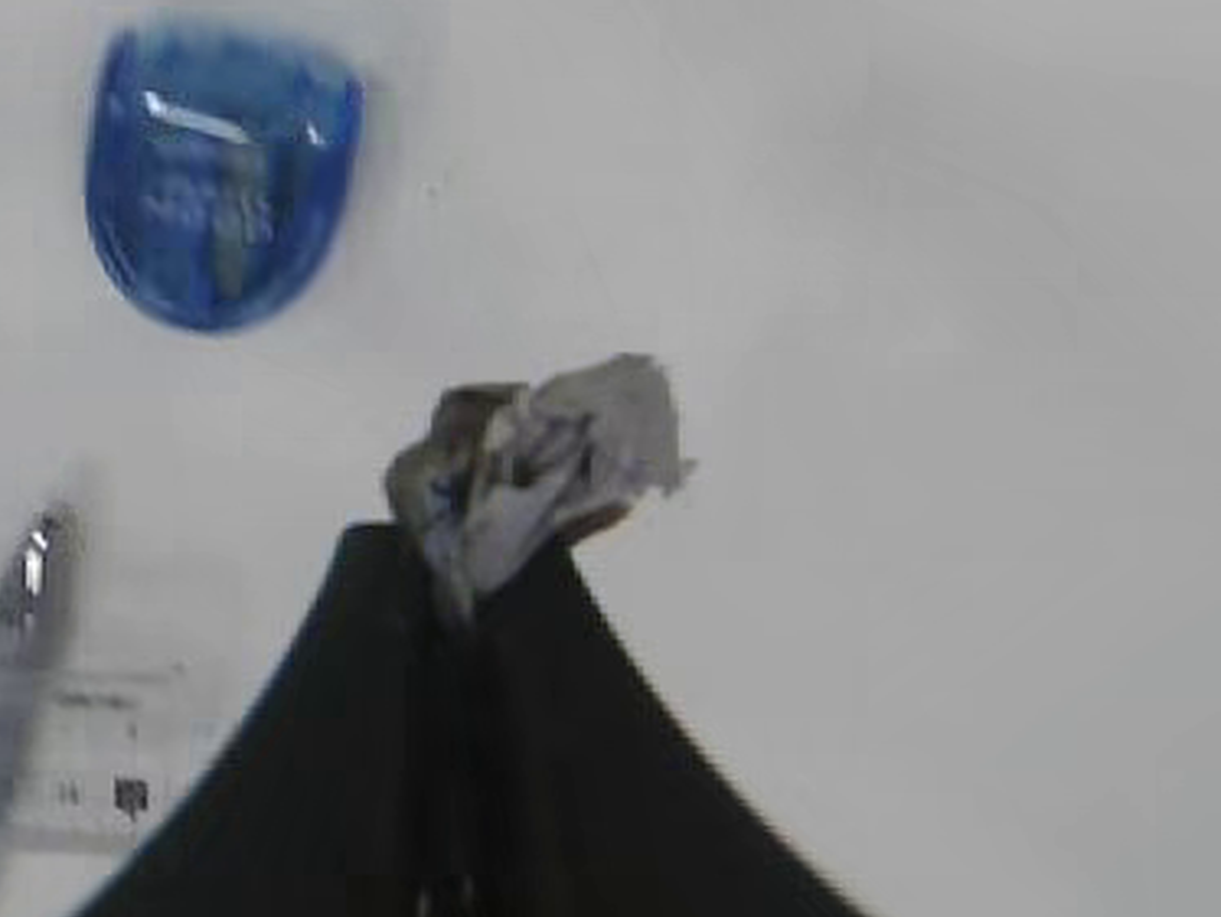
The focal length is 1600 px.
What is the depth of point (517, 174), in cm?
23.7
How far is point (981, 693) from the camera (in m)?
0.26
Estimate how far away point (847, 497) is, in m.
0.25
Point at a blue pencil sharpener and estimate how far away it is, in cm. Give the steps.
Pixel: (223, 138)
Edges: (182, 323), (244, 33)
Span in the image = √((244 - 182)² + (323 - 33)²) = 297 px
Actual span ≈ 4.2 cm
Depth = focal length × actual span / span in the image = 1600 × 4.2 / 297 = 22.6 cm
